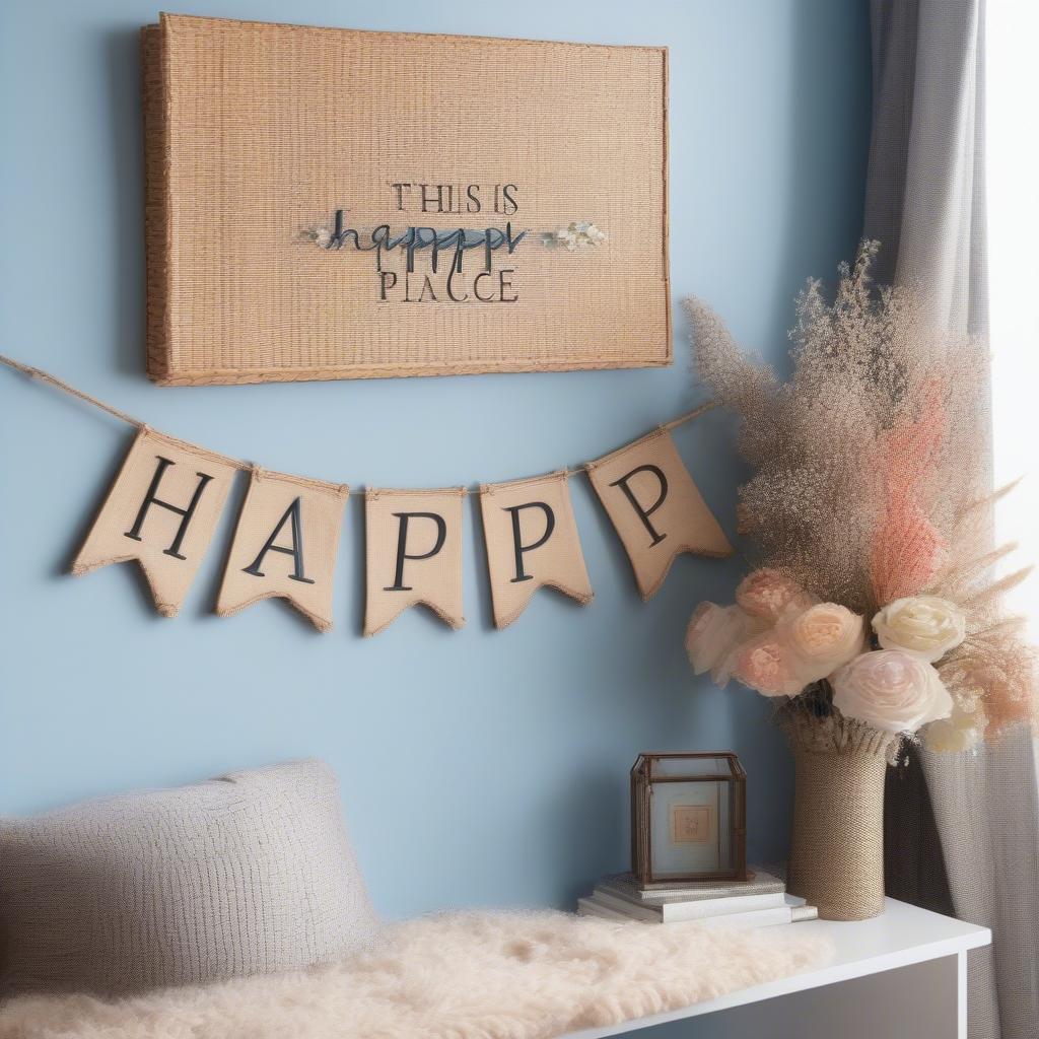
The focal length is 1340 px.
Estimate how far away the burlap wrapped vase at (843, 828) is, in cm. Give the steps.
Edge pixels: (836, 722), (839, 921)
True span: about 29.1 cm
Apparent span = sqrt((839 - 836)^2 + (921 - 722)^2) = 199 px
Depth = focal length * true span / apparent span = 1340 * 29.1 / 199 = 195.9 cm
